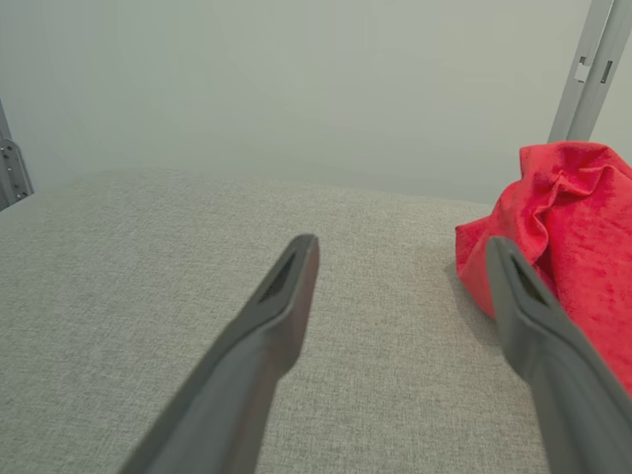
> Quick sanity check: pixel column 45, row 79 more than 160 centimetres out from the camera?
Nope
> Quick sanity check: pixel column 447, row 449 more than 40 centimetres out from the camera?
Nope
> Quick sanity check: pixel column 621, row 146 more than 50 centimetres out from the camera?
Yep
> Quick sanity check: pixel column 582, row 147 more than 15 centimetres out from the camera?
Yep
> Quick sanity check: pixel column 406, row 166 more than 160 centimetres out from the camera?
Nope
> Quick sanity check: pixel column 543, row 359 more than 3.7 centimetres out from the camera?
Yep
